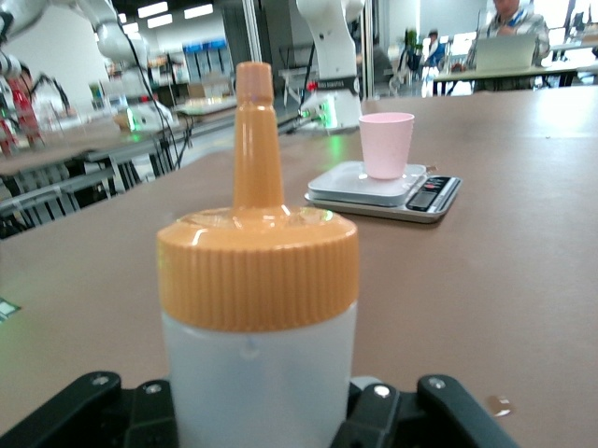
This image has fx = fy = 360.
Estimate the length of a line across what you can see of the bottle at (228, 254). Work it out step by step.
Actual size ≈ 4.6 cm
Edges: (157, 254), (358, 254)
Apparent size = 358 - 157 = 201 px
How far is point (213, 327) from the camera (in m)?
0.072
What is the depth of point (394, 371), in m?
0.257
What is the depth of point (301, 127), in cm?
110.3
